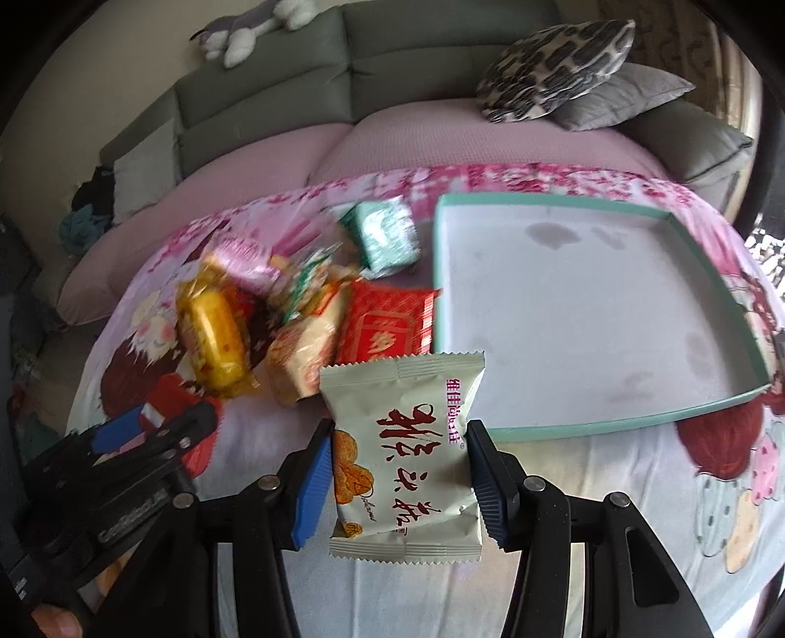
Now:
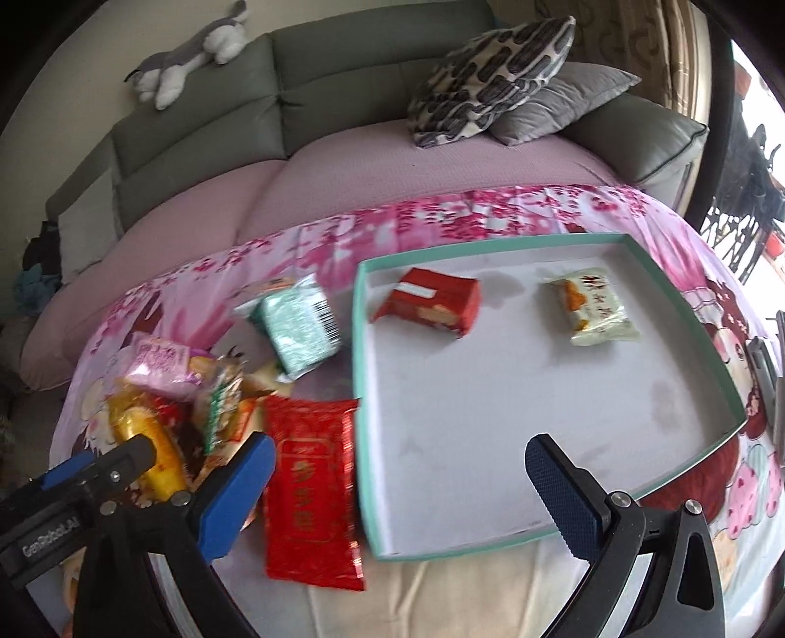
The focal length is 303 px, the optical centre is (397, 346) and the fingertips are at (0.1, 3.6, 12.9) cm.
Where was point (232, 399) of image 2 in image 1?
[319, 278]
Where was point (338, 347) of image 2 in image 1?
[418, 256]
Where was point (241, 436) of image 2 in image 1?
[322, 311]
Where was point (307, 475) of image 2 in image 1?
[385, 345]
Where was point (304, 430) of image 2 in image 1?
[388, 306]
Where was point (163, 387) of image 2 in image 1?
[242, 274]
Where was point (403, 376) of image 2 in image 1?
[474, 287]
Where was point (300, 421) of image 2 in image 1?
[384, 298]
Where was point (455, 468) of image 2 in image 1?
[519, 365]
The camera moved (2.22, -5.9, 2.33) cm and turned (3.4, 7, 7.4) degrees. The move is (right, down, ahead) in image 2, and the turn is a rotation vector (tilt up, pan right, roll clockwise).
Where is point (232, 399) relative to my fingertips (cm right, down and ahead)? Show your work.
Same point in image 1: (319, 278)
Lens distortion: too large to triangulate
Estimated depth ≈ 17.0 cm
Right of the camera ≈ -10.6 cm
Down from the camera ≈ 3.3 cm
Offset = (right, down, depth) - fingertips = (-10.6, 3.3, 17.0) - (0.1, 3.6, 12.9) = (-10.7, -0.3, 4.1) cm
Between the fingers? no
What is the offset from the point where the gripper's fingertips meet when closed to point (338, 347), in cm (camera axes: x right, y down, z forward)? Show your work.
Same point in image 1: (418, 256)
Lens distortion: small
With the camera's turn undone = (418, 256) rotated by (-3.4, -7, -7.4) degrees = (371, 276)
Parallax in y = 276 - 347 = -71 px
Pixels from centre = 276 - 346 = -70 px
Depth = (focal length * move down - pixels from centre * move ahead) / parallax = (303 * (-5.9) - (-70) * 2.33) / (-71) = (-1787.7 - (-163.1)) / (-71) = -1624.6 / (-71) = 22.9 cm
Right of the camera = (x - centre x) * depth / focal length = (338 - 397) * 22.9 / 303 = -4.5 cm
Down from the camera = (y - centre y) * depth / focal length = (347 - 346) * 22.9 / 303 = 0.1 cm
Offset = (right, down, depth) - fingertips = (-4.5, 0.1, 22.9) - (0.1, 3.6, 12.9) = (-4.6, -3.5, 10.0) cm
Between the fingers? no
